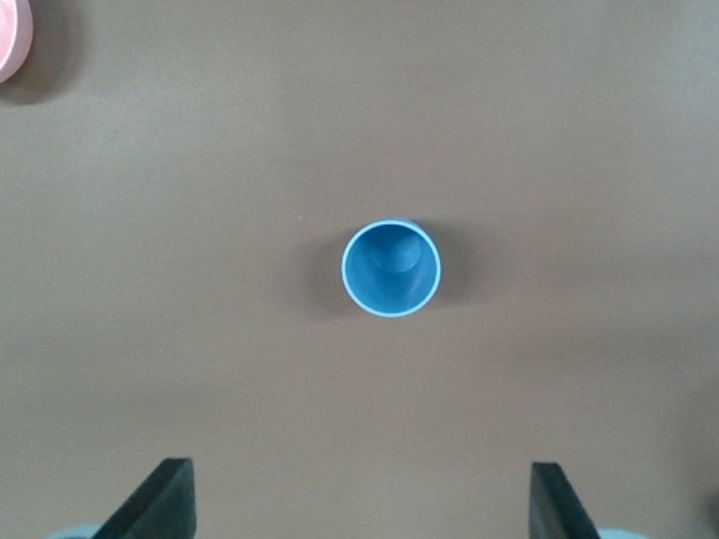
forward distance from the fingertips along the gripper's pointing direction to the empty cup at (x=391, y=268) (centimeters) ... 39.9
